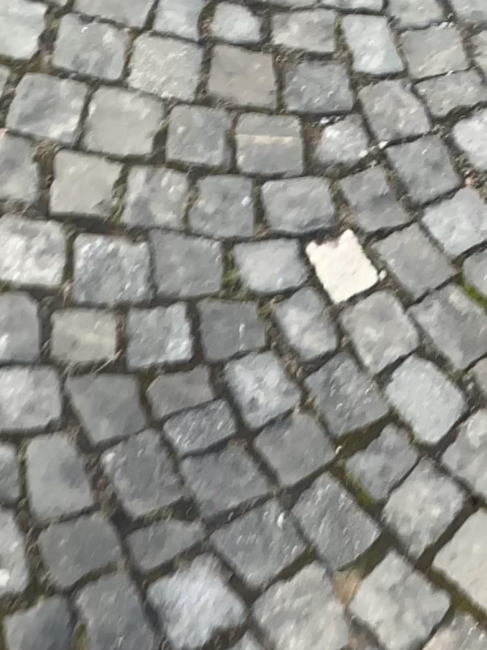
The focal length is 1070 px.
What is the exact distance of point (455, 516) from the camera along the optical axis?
1.29 meters

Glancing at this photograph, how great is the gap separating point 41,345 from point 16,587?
0.93 feet

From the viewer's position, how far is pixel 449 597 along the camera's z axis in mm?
1255

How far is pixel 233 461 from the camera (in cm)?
127

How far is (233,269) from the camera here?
1348 mm

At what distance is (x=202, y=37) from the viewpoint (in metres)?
1.46

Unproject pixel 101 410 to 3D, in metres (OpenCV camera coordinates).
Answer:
(-0.17, 0.10, 1.26)

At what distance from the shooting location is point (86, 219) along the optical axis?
134 cm

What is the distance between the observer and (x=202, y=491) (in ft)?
4.09

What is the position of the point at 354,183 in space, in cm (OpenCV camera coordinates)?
(15, -19, 143)

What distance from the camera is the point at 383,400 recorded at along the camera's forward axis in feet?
4.34

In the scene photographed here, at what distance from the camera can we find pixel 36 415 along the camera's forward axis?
124 centimetres

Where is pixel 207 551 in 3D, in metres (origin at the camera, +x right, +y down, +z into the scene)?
(-0.04, 0.26, 1.22)
